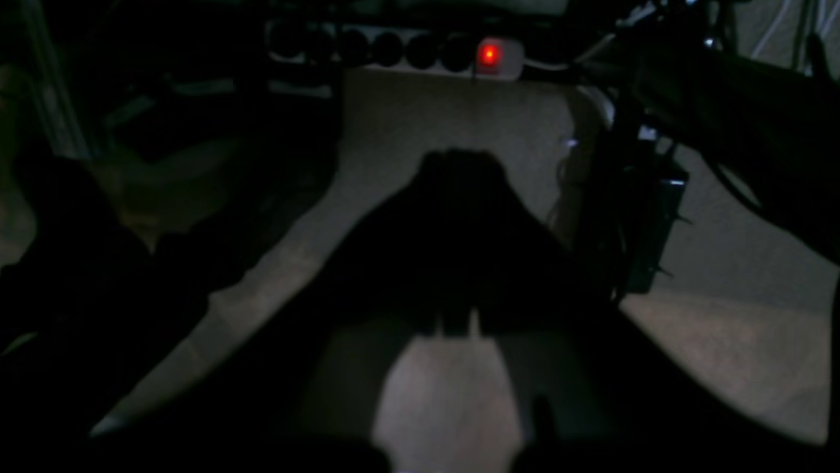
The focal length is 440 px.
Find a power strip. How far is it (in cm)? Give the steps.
Location: (428, 52)
Edge pixels: (265, 38), (523, 60)
Span in pixels = √((523 - 265)² + (60 - 38)²) = 259 px
Real span ≈ 31.1 cm
Distance = focal length × real span / span in pixels = 440 × 31.1 / 259 = 52.8 cm
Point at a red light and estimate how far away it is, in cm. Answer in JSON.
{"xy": [490, 56], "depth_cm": 51.9}
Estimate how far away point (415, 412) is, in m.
0.762
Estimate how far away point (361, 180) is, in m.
0.699
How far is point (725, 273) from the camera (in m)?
0.675
